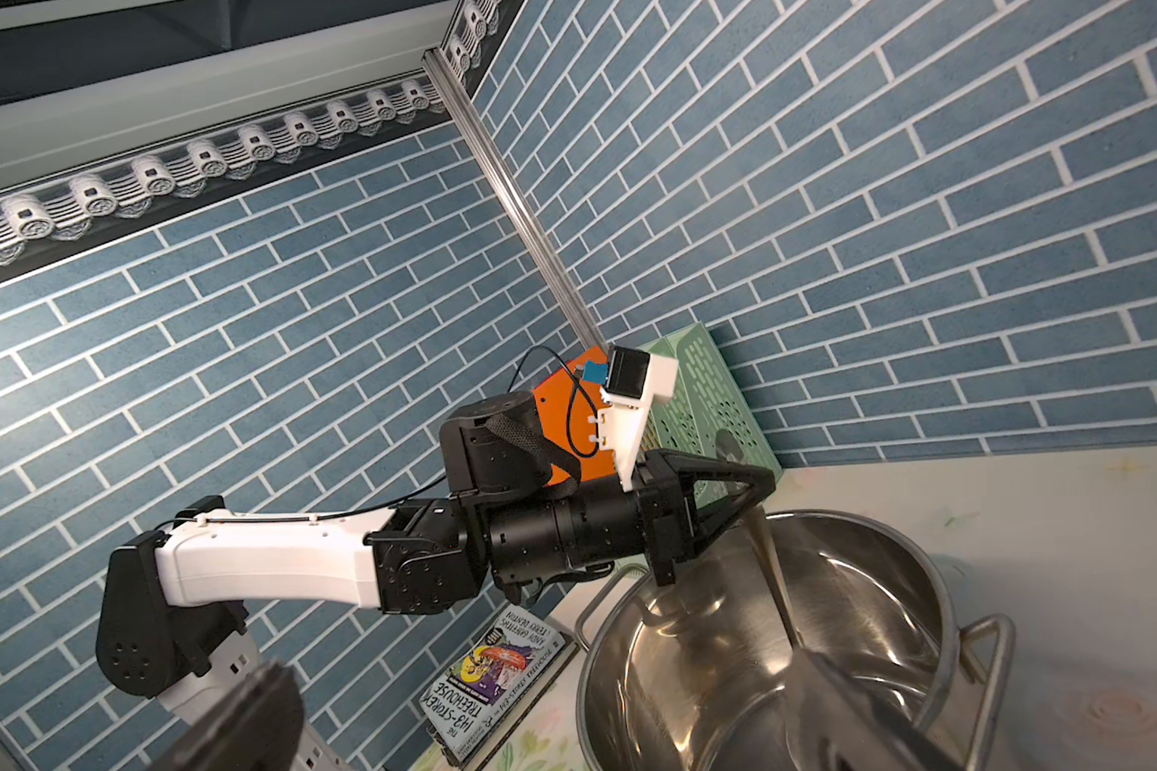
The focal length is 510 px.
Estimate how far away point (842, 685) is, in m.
0.081
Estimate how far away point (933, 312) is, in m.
0.612
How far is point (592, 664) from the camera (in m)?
0.431
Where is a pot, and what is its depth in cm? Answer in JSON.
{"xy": [680, 698], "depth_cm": 46.6}
